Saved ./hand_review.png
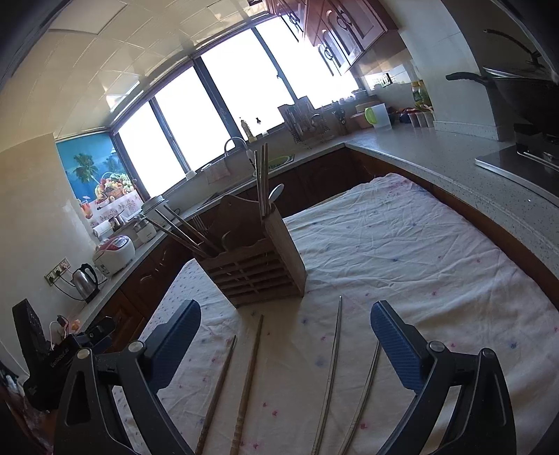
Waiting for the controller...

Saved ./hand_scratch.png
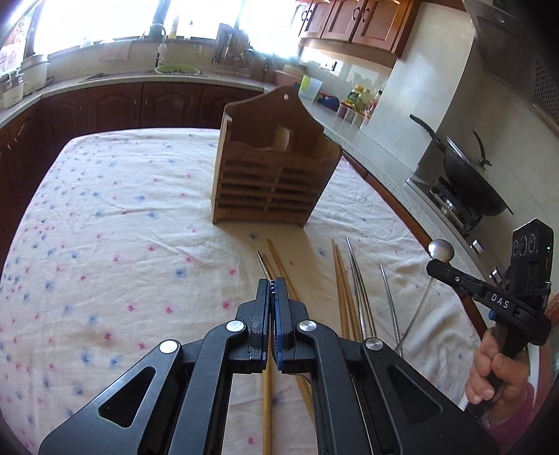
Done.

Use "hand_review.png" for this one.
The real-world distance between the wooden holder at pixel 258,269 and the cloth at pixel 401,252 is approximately 23 cm.
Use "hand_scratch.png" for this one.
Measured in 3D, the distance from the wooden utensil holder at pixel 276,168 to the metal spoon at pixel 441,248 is 22 cm.
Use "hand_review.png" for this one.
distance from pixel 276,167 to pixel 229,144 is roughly 74 cm
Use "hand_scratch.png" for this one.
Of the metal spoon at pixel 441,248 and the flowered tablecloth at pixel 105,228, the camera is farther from the flowered tablecloth.
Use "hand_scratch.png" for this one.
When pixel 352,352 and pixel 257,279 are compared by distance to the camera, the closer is pixel 352,352.
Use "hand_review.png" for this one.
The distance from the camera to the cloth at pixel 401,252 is 31 cm.
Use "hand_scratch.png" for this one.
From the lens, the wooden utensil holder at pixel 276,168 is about 25 cm away.
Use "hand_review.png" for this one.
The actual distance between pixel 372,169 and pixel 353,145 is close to 21 cm.
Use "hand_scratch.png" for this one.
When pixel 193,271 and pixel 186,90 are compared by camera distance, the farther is pixel 186,90.
